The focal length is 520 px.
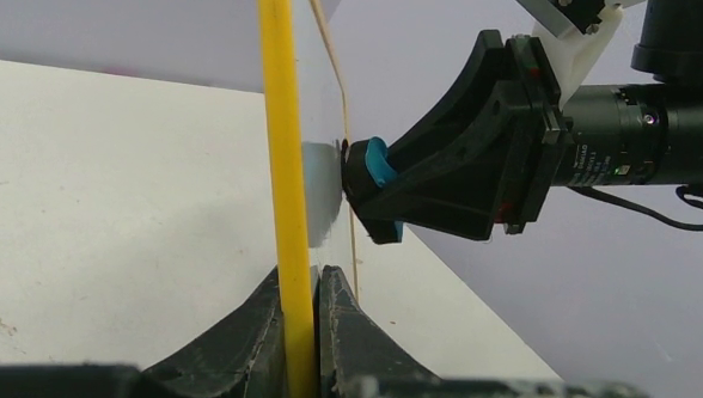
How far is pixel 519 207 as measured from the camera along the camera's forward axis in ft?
0.972

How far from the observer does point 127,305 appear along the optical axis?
39.6 centimetres

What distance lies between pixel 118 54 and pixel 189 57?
108mm

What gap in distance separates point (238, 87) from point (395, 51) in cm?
26.5

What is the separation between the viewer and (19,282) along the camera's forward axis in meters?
0.358

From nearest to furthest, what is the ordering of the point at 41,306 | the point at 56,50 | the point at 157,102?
the point at 41,306, the point at 56,50, the point at 157,102

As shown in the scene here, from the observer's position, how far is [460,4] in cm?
77.9

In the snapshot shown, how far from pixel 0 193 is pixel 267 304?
1.346ft

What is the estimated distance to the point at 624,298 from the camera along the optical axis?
0.686m

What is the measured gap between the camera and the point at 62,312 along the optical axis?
0.359m

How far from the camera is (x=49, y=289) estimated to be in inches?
14.50

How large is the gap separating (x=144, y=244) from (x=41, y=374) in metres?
0.459

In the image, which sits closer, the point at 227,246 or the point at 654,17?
the point at 654,17

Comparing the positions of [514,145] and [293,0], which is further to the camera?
[514,145]

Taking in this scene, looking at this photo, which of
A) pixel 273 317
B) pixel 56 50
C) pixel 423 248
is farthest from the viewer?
pixel 423 248

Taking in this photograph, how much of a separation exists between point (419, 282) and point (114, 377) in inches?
26.50

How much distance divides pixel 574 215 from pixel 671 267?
0.128m

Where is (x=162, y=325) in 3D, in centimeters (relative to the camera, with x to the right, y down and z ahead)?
(-15.0, 10.0, 39.9)

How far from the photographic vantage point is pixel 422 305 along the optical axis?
0.646 m

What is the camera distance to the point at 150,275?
0.435 m

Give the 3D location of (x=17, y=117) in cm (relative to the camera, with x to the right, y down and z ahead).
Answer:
(-33.3, -8.1, 49.8)

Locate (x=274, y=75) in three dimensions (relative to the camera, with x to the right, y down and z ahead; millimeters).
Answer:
(-15, -23, 98)

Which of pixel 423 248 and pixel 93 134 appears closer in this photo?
pixel 93 134
